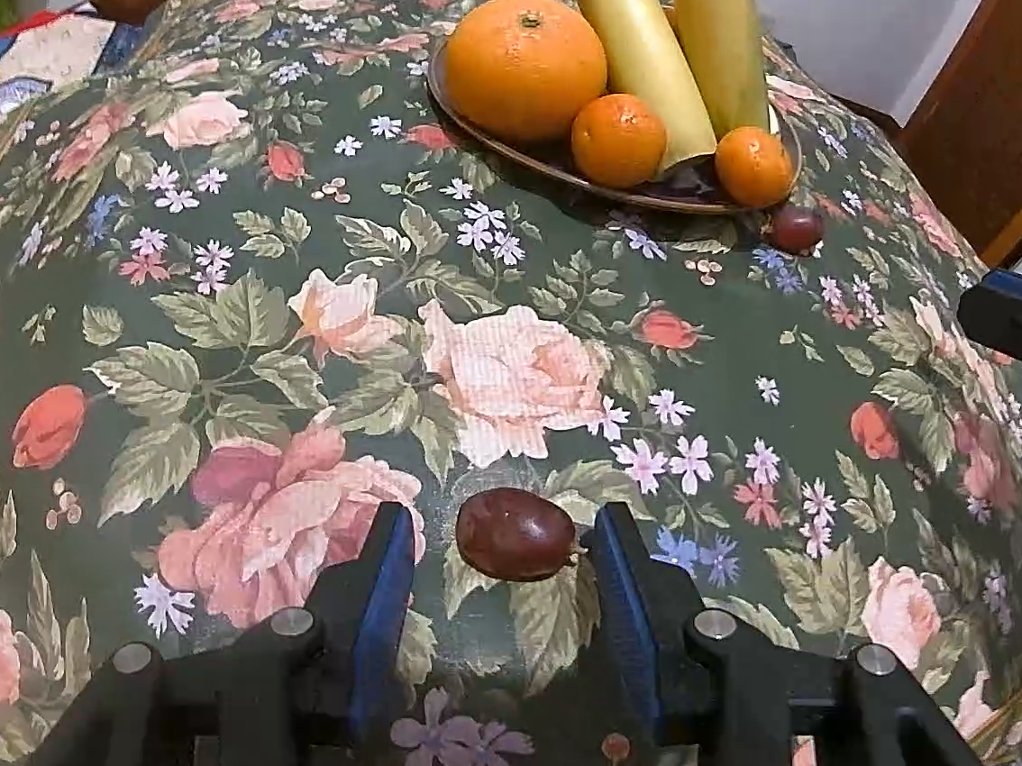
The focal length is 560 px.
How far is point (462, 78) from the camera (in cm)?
19.1
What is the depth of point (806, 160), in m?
0.268
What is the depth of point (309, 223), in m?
0.180
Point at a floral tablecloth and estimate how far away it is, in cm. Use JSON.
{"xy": [290, 265], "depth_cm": 16.7}
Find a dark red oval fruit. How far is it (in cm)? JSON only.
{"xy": [516, 538], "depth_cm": 12.0}
